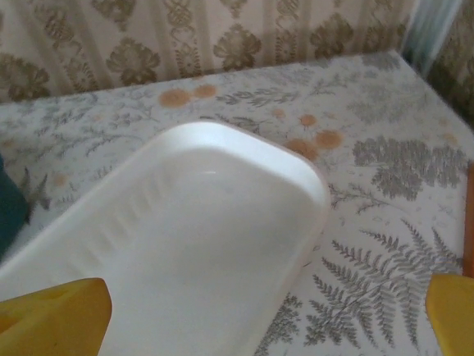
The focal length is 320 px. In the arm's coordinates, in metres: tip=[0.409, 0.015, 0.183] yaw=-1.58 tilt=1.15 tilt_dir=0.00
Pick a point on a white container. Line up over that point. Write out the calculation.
White container: pixel (199, 233)
Spot straight below the gripper: below the picture
Error right in the picture ≈ -0.063 m
Error up in the picture ≈ 0.113 m
Picture right, in the arm's axes = (cos(yaw), sin(yaw)) = (cos(-1.58), sin(-1.58)) = (-0.009, -1.000)
Picture up, in the arm's axes = (-sin(yaw), cos(yaw)) = (1.000, -0.009)
Move = error right × picture right + error up × picture up = -0.063 × (-0.009, -1.000) + 0.113 × (1.000, -0.009) = (0.114, 0.062) m
Target = tip + move = (0.409, 0.015) + (0.114, 0.062) = (0.523, 0.077) m
Length of the move = √(0.114² + 0.062²) = 0.130 m
Already lined up (within 0.02 m)? 0.130 ≥ 0.02, so no
